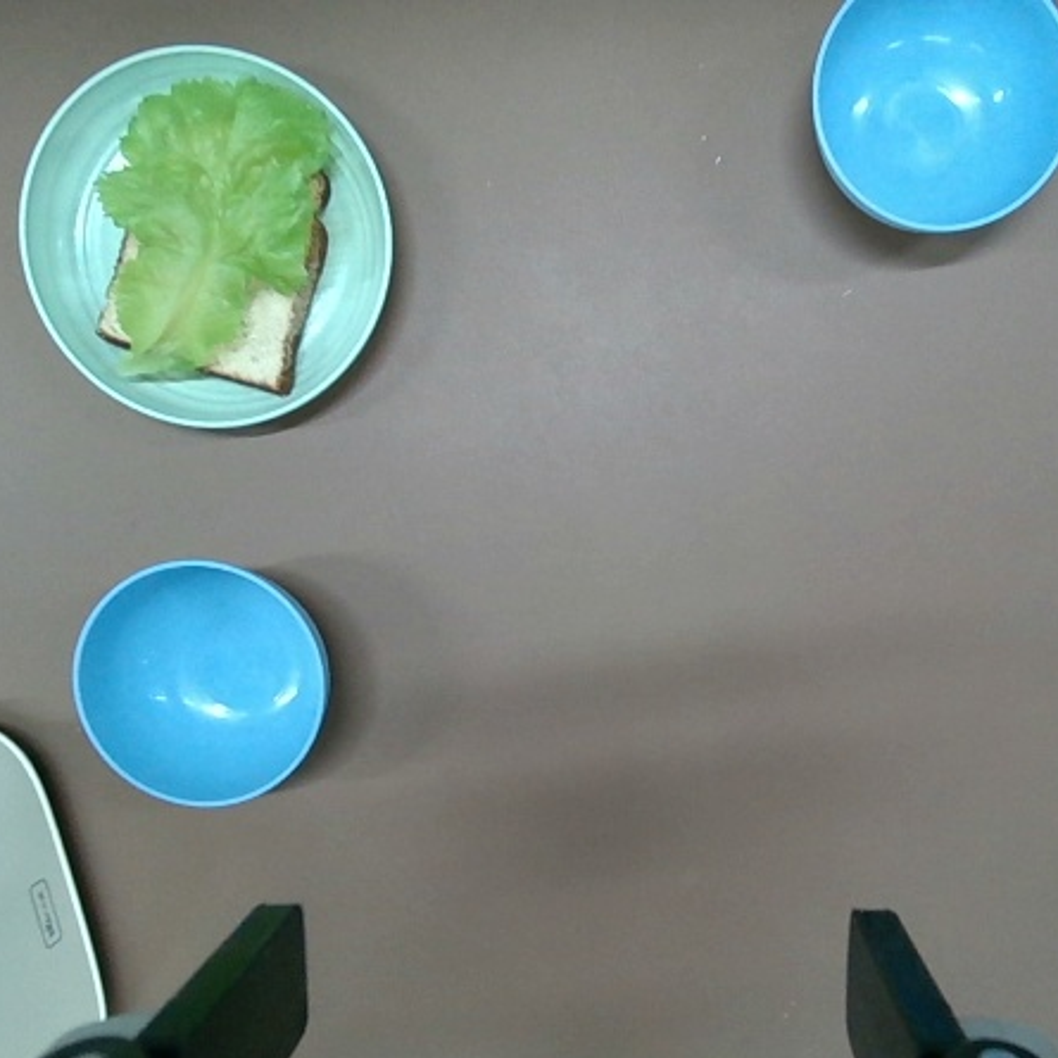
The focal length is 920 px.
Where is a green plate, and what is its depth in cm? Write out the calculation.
Location: (70, 243)
Edges: (20, 236), (391, 236)
Size in the image = 391 - 20 = 371 px
Physical size: about 19.5 cm
Depth = focal length * physical size / size in the image = 920 * 19.5 / 371 = 48.4 cm
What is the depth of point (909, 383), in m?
0.520
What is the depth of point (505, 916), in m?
0.558
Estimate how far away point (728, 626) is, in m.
0.537
